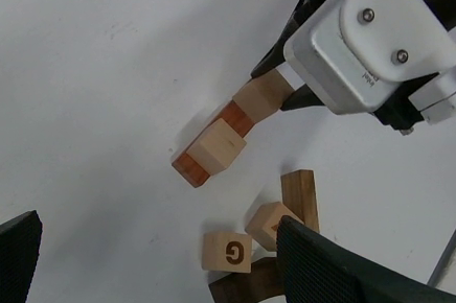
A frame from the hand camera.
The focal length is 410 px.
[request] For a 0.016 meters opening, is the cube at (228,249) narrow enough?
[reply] no
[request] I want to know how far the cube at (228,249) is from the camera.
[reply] 31.8 centimeters
